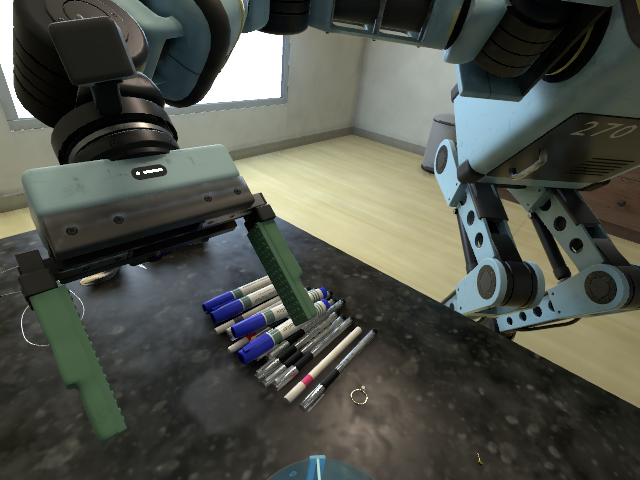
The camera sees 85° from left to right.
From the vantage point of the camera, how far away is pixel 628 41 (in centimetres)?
41.2

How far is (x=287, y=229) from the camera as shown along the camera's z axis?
0.671m

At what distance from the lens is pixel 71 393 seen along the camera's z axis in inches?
13.71

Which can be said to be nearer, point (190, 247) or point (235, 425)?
point (235, 425)

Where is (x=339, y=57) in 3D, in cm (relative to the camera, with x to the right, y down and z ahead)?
(14.8, -138.7, 264.0)

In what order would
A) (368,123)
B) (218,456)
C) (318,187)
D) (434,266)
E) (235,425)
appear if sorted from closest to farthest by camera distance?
(218,456) → (235,425) → (434,266) → (318,187) → (368,123)

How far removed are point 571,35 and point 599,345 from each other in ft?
3.542

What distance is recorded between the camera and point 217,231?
0.247 metres

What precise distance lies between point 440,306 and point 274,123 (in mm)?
2156

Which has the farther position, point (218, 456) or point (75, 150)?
point (218, 456)

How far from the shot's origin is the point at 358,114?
3.060 m

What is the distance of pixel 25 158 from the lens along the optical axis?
1.446 metres

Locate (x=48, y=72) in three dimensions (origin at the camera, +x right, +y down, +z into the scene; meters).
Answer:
(-0.157, -0.097, 0.201)

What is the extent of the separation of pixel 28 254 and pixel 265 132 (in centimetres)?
235.1

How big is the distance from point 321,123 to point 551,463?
8.925ft

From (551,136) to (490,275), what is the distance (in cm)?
26.2

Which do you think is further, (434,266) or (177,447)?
(434,266)

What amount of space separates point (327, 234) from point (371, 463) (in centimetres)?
127.1

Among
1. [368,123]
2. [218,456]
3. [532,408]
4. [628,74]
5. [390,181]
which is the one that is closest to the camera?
[218,456]

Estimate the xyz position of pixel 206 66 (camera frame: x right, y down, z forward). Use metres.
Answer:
(-0.095, -0.146, 0.292)

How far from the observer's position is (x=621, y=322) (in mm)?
1241

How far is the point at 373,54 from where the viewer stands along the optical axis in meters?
2.785

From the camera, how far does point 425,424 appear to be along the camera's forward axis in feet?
1.172
